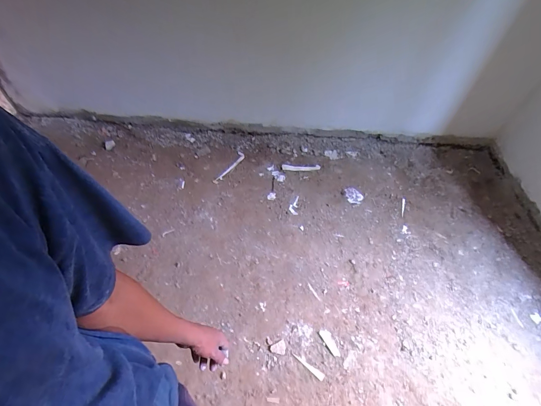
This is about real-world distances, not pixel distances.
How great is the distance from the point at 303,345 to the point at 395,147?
1.30 m

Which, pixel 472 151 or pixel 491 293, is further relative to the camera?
pixel 472 151

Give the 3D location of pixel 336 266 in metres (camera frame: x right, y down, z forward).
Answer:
(0.321, 0.308, 1.475)

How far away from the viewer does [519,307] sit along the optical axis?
139.6 cm

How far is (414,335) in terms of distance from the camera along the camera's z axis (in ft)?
4.30

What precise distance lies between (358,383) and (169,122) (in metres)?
1.59

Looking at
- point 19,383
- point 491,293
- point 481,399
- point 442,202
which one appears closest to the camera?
point 19,383

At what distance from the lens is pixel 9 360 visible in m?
0.20

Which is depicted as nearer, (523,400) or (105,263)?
(105,263)

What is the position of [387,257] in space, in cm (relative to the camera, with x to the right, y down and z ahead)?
(58.5, 27.2, 152.8)

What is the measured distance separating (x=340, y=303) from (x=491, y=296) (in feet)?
2.37

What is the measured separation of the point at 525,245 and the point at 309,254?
1.12m

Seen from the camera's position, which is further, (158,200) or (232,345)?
(158,200)

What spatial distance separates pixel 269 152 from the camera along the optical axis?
5.960ft

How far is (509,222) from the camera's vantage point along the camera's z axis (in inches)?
64.63

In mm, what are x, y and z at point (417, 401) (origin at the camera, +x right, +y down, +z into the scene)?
(562, 760, 1166)

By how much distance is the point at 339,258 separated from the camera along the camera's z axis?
1.50m

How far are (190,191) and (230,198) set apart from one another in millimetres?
216

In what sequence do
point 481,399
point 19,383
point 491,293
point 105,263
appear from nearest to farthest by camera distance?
point 19,383
point 105,263
point 481,399
point 491,293

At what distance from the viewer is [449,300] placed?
1404mm

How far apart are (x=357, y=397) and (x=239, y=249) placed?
30.83 inches

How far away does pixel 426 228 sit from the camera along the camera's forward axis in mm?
1633

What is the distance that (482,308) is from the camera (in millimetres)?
1397
